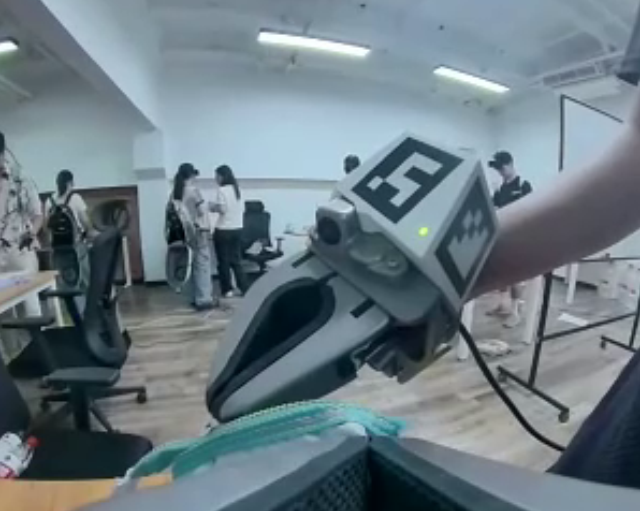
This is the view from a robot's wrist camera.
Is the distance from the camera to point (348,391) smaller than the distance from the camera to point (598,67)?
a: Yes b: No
a
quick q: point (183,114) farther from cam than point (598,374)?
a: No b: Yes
b
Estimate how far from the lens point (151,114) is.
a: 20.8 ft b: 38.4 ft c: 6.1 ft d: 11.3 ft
d
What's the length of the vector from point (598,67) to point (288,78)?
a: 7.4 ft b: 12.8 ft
b
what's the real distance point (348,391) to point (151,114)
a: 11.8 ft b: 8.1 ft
a
